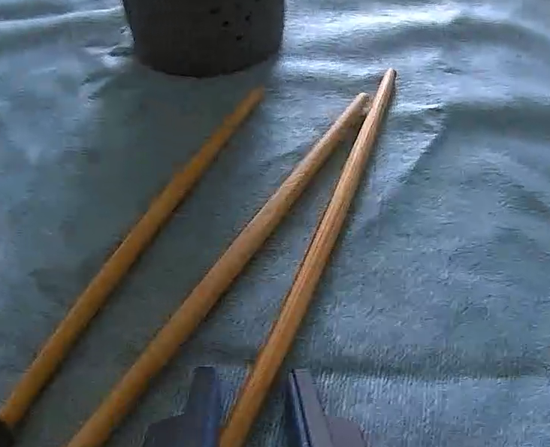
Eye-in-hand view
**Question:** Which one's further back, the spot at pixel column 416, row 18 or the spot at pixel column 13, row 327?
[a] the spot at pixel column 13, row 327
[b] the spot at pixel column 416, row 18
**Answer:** b

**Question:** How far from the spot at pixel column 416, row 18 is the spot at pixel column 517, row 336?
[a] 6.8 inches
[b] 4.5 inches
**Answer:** a

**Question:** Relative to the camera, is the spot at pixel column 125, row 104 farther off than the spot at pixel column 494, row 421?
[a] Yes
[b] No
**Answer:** a

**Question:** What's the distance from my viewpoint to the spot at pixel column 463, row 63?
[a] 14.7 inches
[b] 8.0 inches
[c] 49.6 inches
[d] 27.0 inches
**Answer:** b

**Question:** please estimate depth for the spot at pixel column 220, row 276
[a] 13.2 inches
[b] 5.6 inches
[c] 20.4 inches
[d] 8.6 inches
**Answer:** b

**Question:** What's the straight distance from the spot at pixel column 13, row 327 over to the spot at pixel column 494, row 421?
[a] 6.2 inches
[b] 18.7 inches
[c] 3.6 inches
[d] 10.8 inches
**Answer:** a

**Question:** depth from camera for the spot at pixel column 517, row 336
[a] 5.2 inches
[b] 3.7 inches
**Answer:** a

